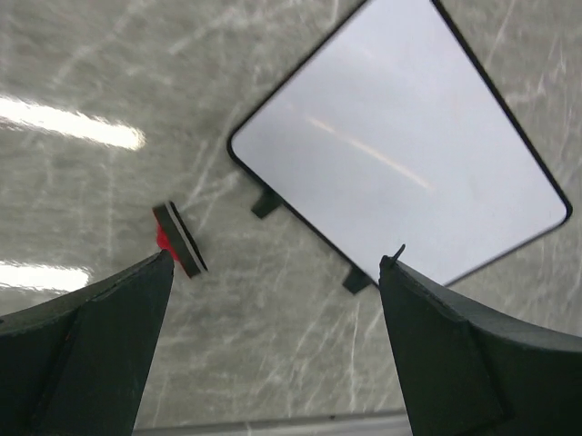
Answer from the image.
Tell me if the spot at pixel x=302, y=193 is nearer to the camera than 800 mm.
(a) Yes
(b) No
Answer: a
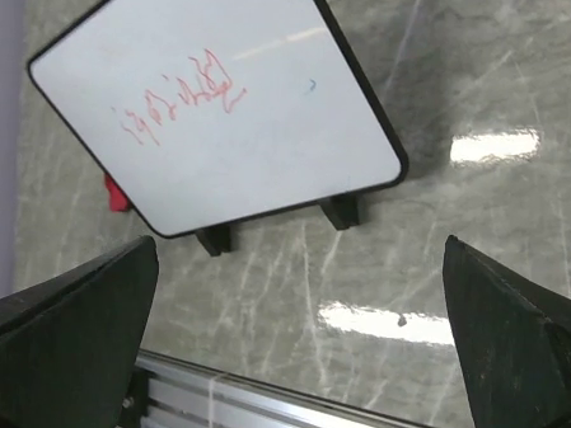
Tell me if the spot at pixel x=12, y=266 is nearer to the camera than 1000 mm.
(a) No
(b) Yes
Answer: b
